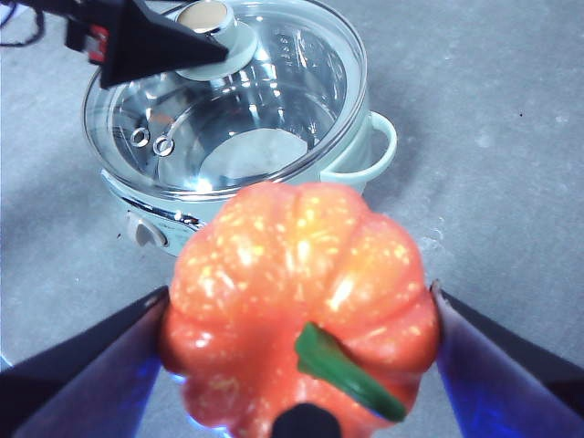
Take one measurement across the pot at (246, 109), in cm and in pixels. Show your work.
Real size ≈ 23.5 cm
Opposite edges: (95, 153), (366, 60)
Size in the image = √((366 − 95)² + (153 − 60)²) = 287 px
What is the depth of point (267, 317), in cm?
10.4
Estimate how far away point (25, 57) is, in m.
0.650
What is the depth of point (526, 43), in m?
0.521
